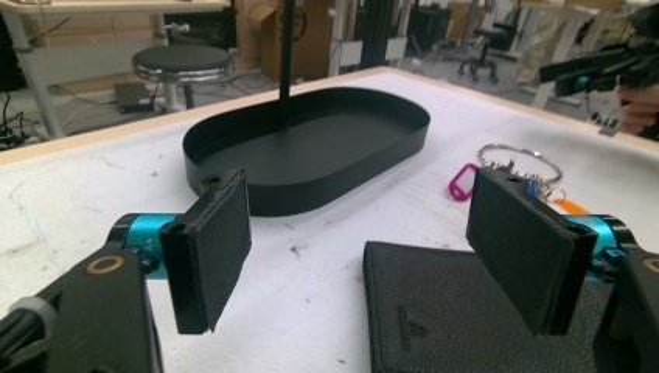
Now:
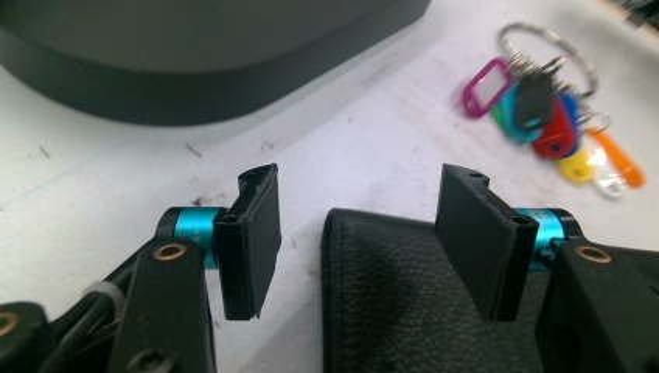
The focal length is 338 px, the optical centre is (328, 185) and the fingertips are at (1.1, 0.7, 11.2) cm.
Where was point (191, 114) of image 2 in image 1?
[285, 207]
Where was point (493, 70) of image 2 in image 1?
[467, 170]
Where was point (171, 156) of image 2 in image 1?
[278, 229]
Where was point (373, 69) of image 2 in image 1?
[389, 181]
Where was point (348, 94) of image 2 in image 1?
[374, 195]
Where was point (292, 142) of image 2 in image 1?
[342, 220]
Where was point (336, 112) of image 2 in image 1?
[367, 204]
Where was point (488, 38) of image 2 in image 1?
[470, 155]
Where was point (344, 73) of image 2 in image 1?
[370, 185]
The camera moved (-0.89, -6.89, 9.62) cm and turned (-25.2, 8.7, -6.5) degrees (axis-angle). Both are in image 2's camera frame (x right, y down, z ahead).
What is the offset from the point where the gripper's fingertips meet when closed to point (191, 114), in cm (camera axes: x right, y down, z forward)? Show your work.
Same point in image 1: (285, 207)
Lens distortion: small
Without the rotation = (285, 207) rotated by (25.2, -8.7, 6.5) degrees = (232, 41)
Disparity in y = 41 - 114 = -73 px
Pixels from centre = 41 - 185 = -144 px
Depth = (focal length * move down - pixels from centre * move ahead) / disparity = (338 * (-6.89) - (-144) * 9.62) / (-73) = (-2328.82 - (-1385.28)) / (-73) = -943.54 / (-73) = 12.9 cm
Right of the camera = (x - centre x) * depth / focal length = (191 - 328) * 12.9 / 338 = -5.2 cm
Down from the camera = (y - centre y) * depth / focal length = (114 - 185) * 12.9 / 338 = -2.7 cm
Offset = (right, down, depth) - fingertips = (-5.2, -2.7, 12.9) - (1.1, 0.7, 11.2) = (-6.3, -3.4, 1.7) cm
Is that point where the fingertips would close? no
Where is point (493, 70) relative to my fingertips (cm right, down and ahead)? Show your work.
Same point in image 1: (467, 170)
Lens distortion: small
Without the rotation = (467, 170) rotated by (25.2, -8.7, 6.5) degrees = (431, 28)
Disparity in x = 431 - 493 = -62 px
Pixels from centre = 431 - 328 = 103 px
Depth = (focal length * move right - pixels from centre * move ahead) / disparity = (338 * (-0.89) - 103 * 9.62) / (-62) = (-300.82 - 990.86) / (-62) = -1291.68 / (-62) = 20.8 cm
Right of the camera = (x - centre x) * depth / focal length = (493 - 328) * 20.8 / 338 = 10.2 cm
Down from the camera = (y - centre y) * depth / focal length = (70 - 185) * 20.8 / 338 = -7.1 cm
Offset = (right, down, depth) - fingertips = (10.2, -7.1, 20.8) - (1.1, 0.7, 11.2) = (9.1, -7.8, 9.6) cm
Is that point where the fingertips would close? no
